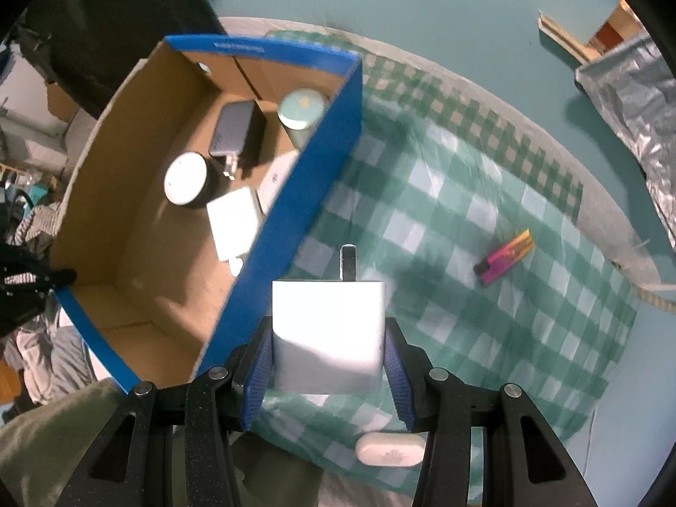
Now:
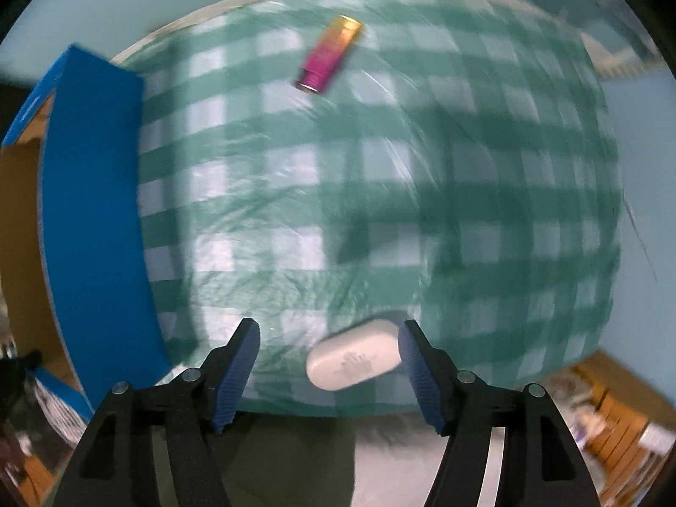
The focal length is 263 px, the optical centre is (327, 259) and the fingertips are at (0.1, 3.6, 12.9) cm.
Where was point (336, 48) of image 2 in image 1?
[512, 259]
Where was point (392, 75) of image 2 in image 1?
[524, 296]
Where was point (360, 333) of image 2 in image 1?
[407, 440]
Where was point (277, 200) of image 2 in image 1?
[414, 338]
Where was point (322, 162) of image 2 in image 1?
[453, 331]
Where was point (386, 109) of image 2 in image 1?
[505, 319]
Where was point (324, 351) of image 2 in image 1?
[378, 440]
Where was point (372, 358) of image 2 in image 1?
[405, 457]
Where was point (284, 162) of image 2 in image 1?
[436, 318]
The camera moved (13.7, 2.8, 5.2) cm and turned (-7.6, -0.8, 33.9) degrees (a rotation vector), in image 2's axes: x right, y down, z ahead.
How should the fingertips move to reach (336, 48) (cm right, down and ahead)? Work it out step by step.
Match in image 1: (512, 259)
Lens distortion: too large to triangulate
Estimated depth ≈ 14.6 cm
Right of the camera ≈ 0.7 cm
Down from the camera ≈ -15.4 cm
Offset = (right, down, depth) - fingertips = (0.7, -15.4, 14.6) - (0.1, 3.6, 12.9) = (0.6, -19.0, 1.7) cm
Would the fingertips close on that exact spot? no
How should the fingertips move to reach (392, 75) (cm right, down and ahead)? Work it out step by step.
Match in image 1: (524, 296)
Lens distortion: too large to triangulate
Estimated depth ≈ 15.3 cm
Right of the camera ≈ 4.8 cm
Down from the camera ≈ -13.4 cm
Offset = (right, down, depth) - fingertips = (4.8, -13.4, 15.3) - (0.1, 3.6, 12.9) = (4.7, -17.0, 2.4) cm
Would the fingertips close on that exact spot? no
